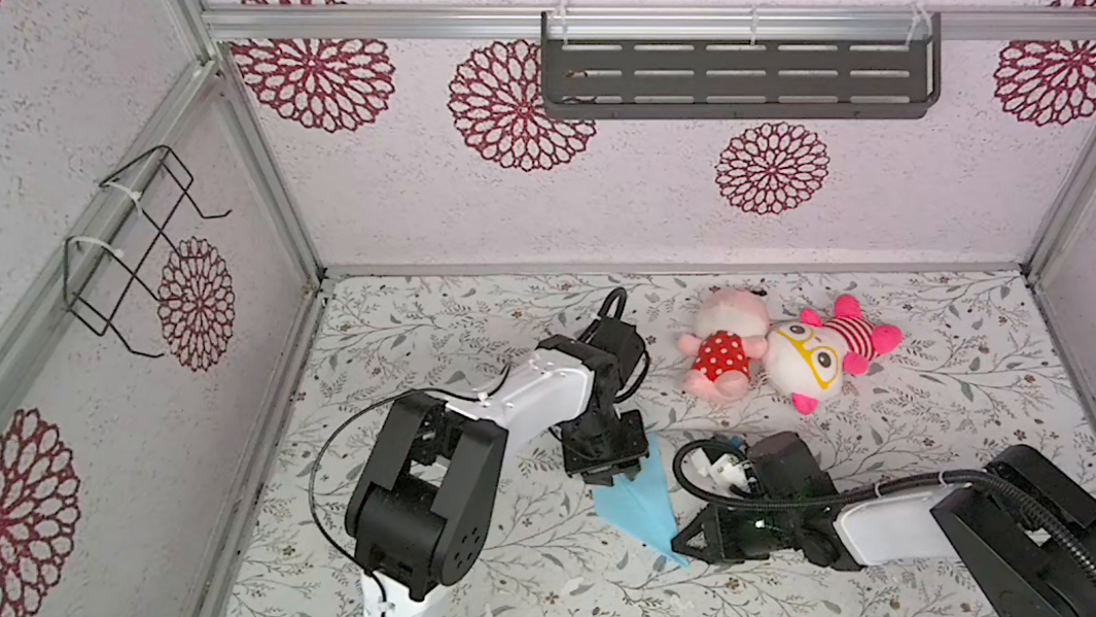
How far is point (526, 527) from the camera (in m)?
0.956
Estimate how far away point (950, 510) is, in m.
0.543
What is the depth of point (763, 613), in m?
0.888
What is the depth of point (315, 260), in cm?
125.0
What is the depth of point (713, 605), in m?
0.895
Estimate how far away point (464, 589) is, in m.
0.905
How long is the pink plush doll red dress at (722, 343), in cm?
17.5
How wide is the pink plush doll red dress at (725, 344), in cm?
10.6
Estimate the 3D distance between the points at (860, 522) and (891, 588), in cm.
26.9
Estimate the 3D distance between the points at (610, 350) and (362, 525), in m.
0.349
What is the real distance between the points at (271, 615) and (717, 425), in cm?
59.5
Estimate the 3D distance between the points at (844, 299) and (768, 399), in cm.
19.1
